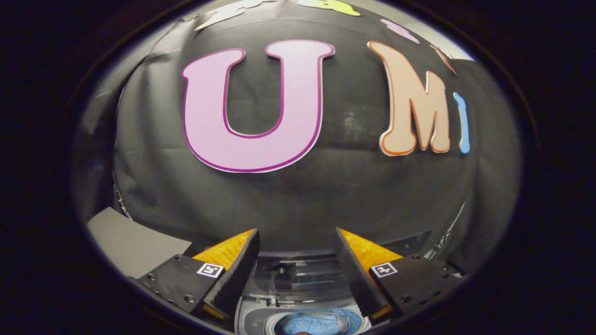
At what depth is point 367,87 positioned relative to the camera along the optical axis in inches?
8.48

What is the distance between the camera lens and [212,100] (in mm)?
212

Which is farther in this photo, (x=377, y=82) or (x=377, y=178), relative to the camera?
(x=377, y=178)

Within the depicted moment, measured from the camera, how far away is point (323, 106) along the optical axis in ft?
0.751

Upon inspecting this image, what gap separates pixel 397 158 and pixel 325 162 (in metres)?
0.167

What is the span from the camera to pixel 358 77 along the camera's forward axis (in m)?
0.209

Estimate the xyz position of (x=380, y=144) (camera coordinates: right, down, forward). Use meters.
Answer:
(0.137, -0.059, 0.237)

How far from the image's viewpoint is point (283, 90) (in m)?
0.214

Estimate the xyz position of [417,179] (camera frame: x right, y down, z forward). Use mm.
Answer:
(295, 18, 309)

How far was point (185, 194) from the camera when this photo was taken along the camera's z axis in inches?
10.39

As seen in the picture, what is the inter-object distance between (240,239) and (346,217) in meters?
0.254

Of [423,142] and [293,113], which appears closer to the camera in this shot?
[293,113]

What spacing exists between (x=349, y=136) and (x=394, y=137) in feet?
0.291

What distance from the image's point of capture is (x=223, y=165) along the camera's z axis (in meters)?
0.257

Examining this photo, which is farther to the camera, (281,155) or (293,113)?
(281,155)

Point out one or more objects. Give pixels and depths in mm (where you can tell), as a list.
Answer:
- black cloth wall [298, 195]: 287 mm
- washing machine [298, 288]
- grey flat panel [128, 242]

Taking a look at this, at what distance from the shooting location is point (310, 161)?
0.875 ft

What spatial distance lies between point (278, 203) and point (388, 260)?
9.31 inches
